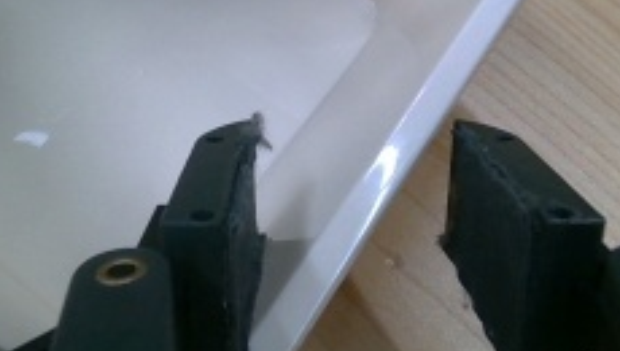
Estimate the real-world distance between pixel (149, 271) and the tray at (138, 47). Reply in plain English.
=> roughly 127 mm
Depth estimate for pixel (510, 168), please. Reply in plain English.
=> The depth is 81 mm.
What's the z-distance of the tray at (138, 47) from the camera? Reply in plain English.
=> The camera is 180 mm from the tray at (138, 47).
